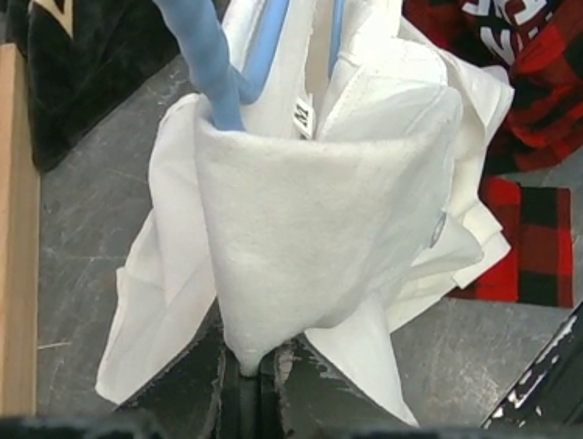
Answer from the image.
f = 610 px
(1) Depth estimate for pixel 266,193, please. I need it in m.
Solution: ~0.097 m.
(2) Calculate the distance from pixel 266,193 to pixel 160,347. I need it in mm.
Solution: ~404 mm.
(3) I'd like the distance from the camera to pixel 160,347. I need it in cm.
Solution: ~47.4 cm.
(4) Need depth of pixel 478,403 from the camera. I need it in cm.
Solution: ~46.0 cm.
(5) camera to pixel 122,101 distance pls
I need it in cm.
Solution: ~59.3 cm.
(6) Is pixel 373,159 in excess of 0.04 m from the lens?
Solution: Yes.
